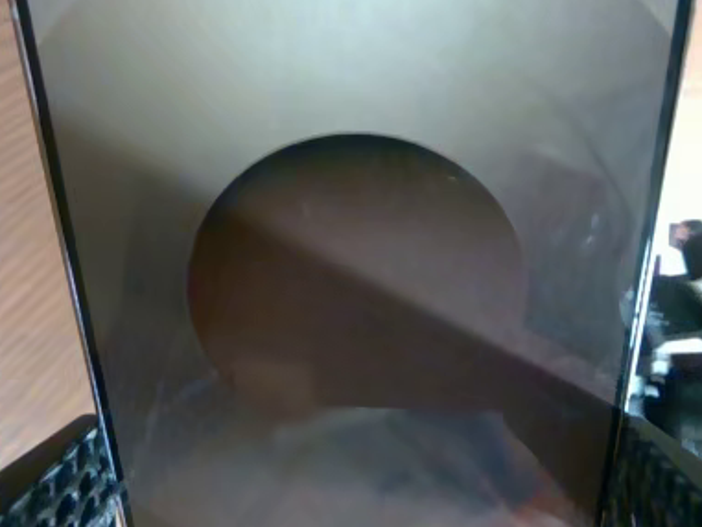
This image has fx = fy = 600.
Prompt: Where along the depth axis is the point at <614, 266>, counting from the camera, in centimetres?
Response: About 7.6 centimetres

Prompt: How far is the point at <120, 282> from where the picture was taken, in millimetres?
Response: About 79 millimetres

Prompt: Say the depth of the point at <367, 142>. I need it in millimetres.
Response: About 72 millimetres

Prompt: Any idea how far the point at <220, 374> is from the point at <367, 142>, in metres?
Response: About 0.039 metres

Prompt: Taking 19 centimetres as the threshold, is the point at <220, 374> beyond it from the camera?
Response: No

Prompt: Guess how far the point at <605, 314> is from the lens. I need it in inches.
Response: About 3.1 inches

